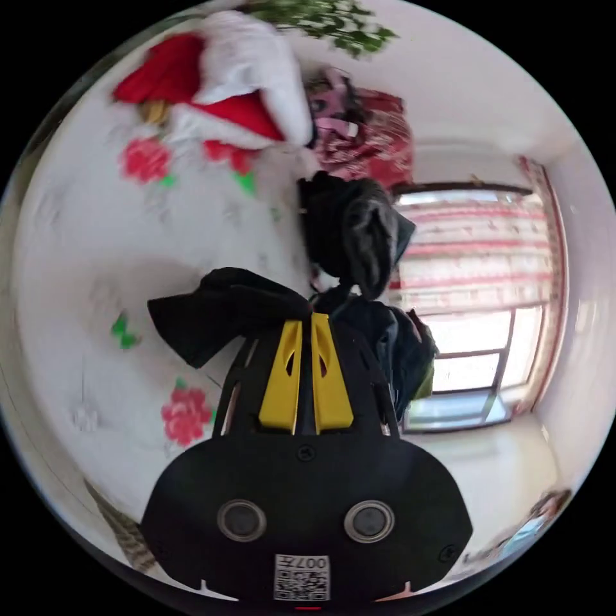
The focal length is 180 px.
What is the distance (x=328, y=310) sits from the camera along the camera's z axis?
65.6 centimetres
